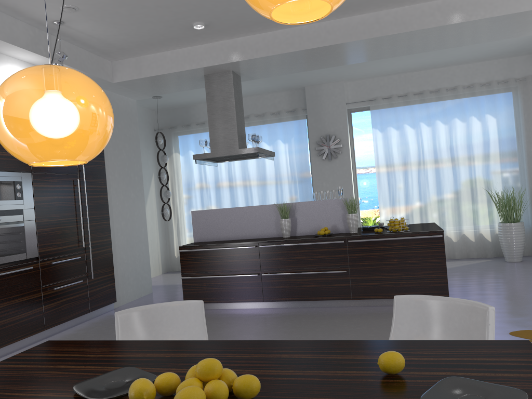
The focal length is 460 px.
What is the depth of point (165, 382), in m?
1.38
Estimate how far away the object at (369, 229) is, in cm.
609.8
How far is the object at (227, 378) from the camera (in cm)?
140.5
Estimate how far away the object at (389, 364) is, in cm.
143.5
